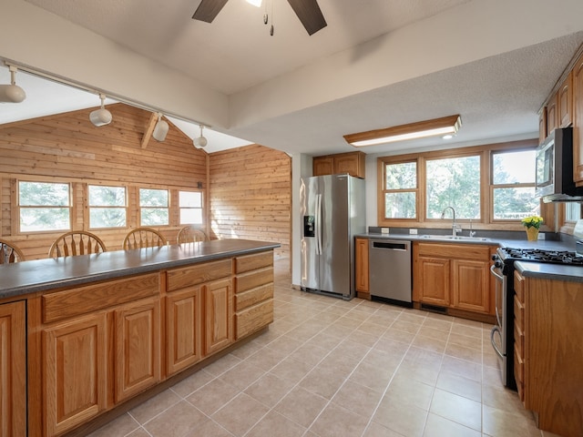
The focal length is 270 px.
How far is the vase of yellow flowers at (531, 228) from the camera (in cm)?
289.8
